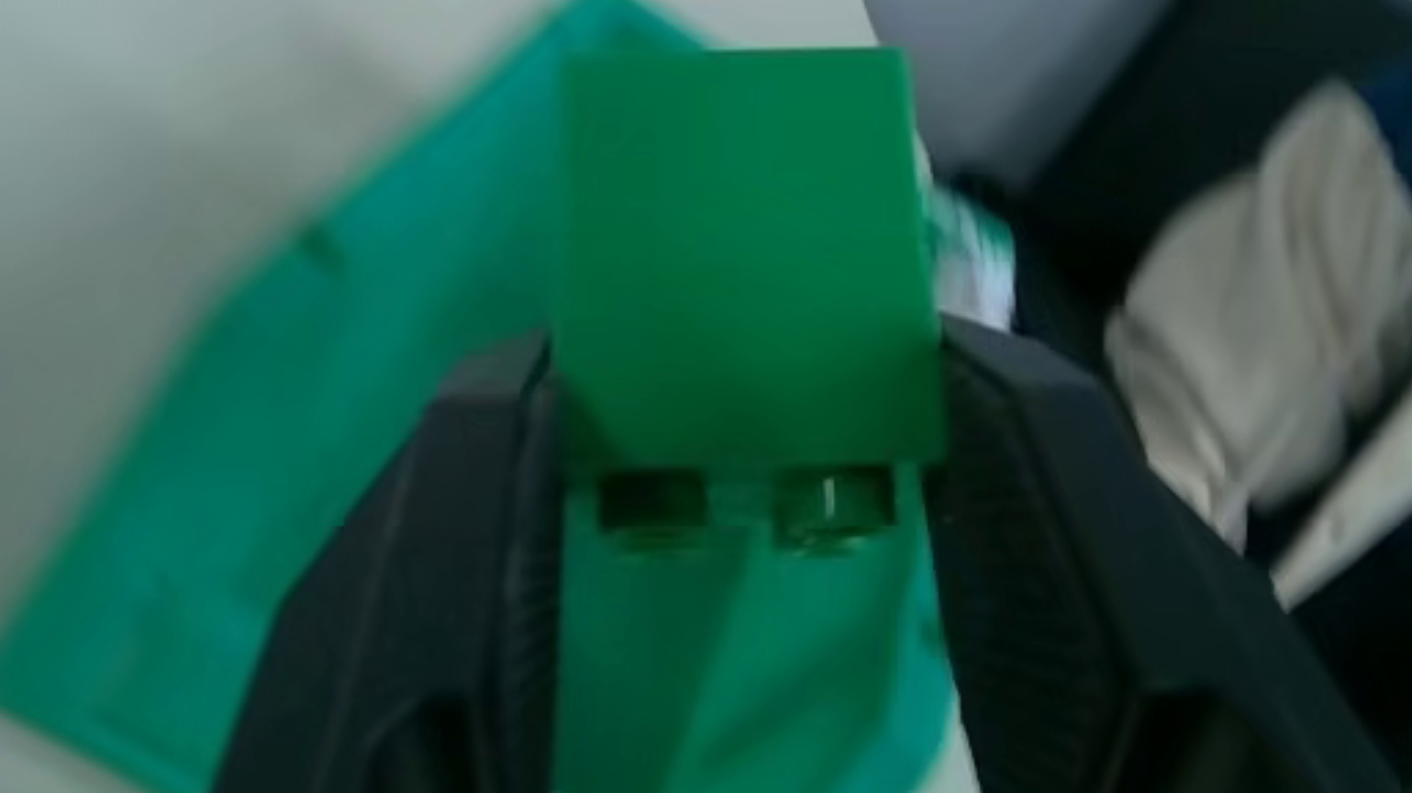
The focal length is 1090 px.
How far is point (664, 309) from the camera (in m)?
0.090
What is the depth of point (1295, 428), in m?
0.612
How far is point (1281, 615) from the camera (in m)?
0.061
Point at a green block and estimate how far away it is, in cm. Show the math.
Position in the image: (747, 260)
Endpoints: (735, 50), (749, 477)
Apparent size = sqrt((749 - 735)^2 + (477 - 50)^2) = 427 px
Actual size: about 3.7 cm
Distance = focal length * actual size / apparent size = 1090 * 3.7 / 427 = 9.4 cm
